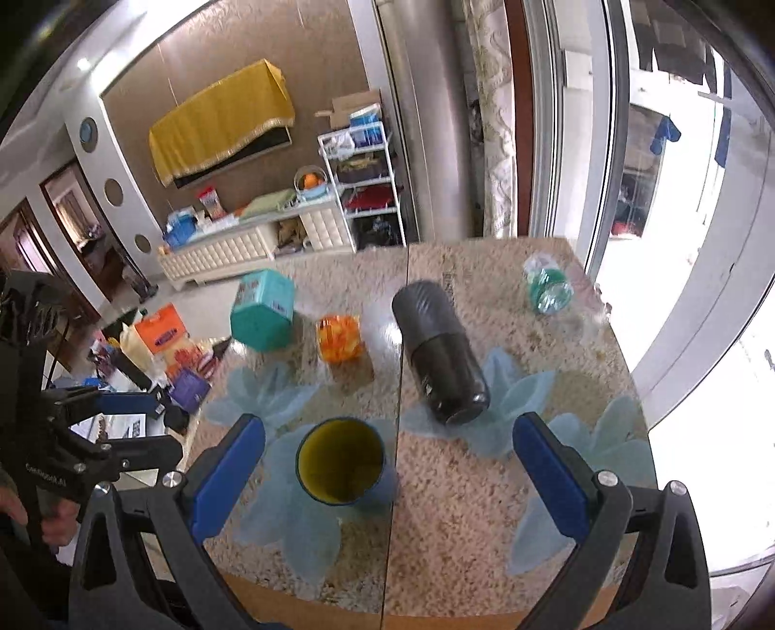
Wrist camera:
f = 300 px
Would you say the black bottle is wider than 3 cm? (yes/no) Yes.
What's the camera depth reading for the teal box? 40.1 cm.
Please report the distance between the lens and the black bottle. 30.2 cm.
